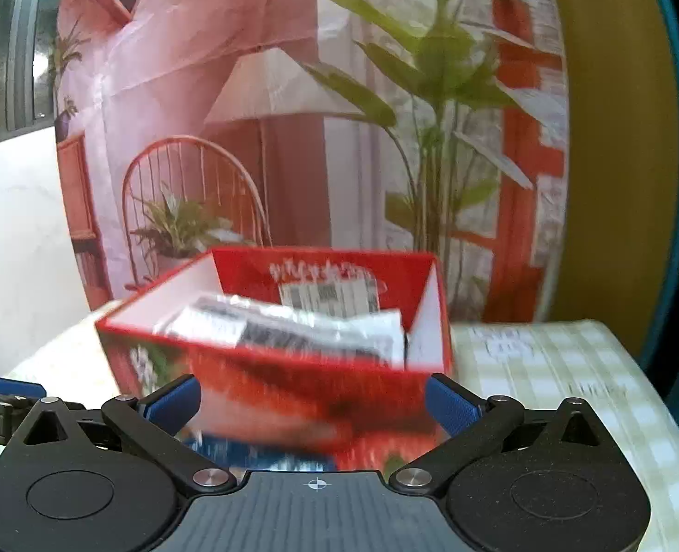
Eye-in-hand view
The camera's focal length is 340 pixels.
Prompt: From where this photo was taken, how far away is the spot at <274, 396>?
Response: approximately 23.3 cm

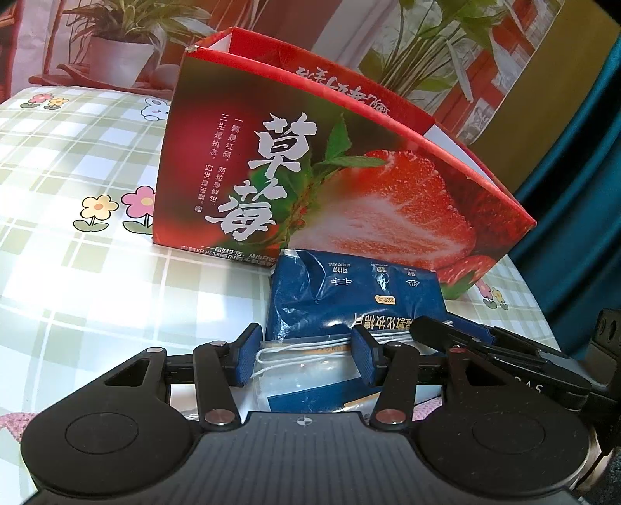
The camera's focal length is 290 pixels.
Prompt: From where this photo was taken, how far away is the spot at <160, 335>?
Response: approximately 14.0 cm

